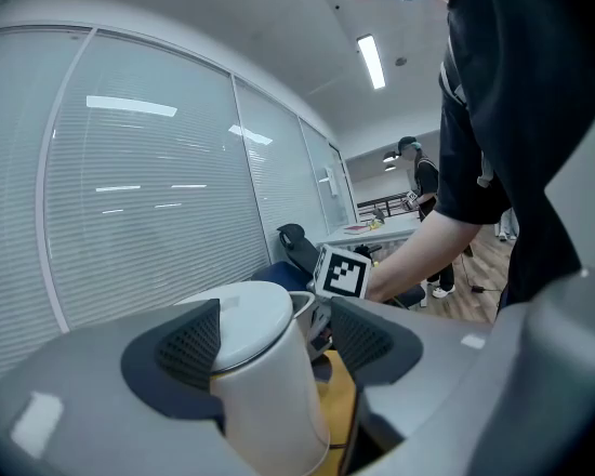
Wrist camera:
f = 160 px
- the depth at the spot at pixel <283, 216>, in meters?
= 1.28
- the depth at the spot at pixel <212, 243>, in meters?
= 0.76
- the depth at the spot at pixel <281, 149>, in meters?
= 1.40
- the depth at the spot at pixel <188, 292>, in meters?
= 0.63
